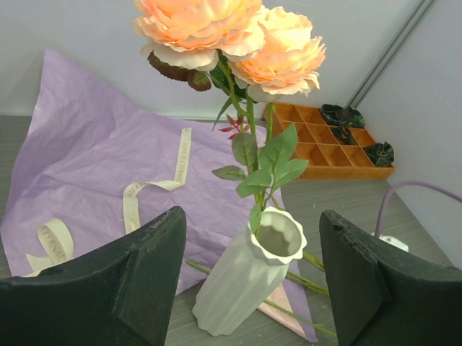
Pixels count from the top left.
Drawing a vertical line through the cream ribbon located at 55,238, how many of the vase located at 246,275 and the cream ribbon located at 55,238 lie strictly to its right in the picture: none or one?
One.

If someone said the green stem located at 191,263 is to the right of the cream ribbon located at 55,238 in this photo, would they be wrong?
No.

